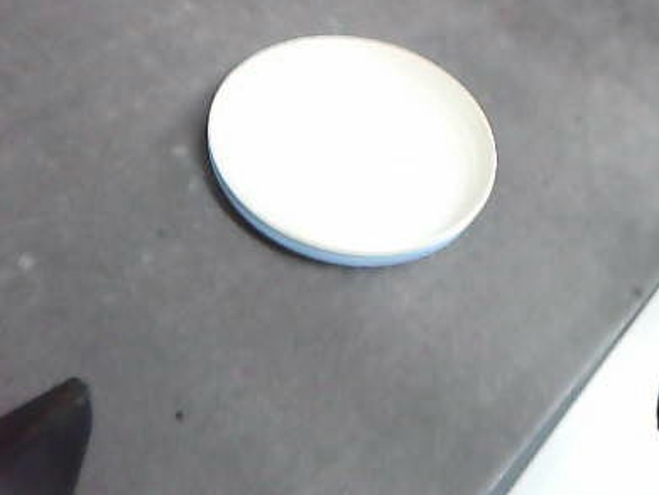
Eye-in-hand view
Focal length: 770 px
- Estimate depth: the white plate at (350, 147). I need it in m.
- 0.557 m
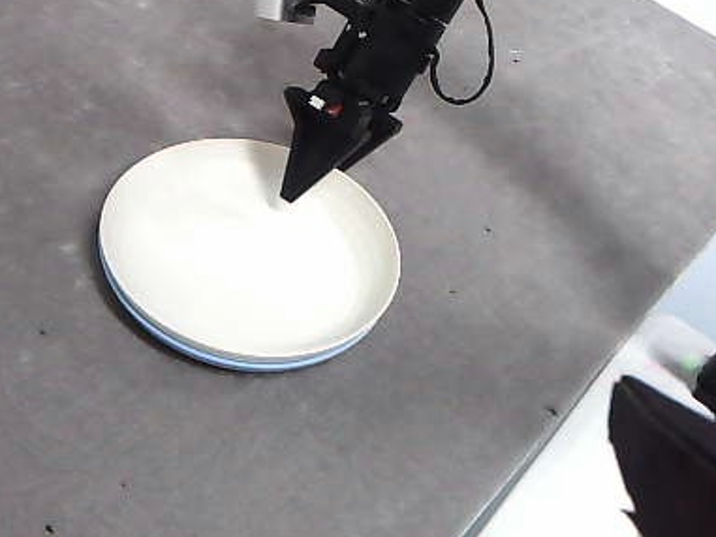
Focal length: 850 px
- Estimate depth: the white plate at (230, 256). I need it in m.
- 0.581 m
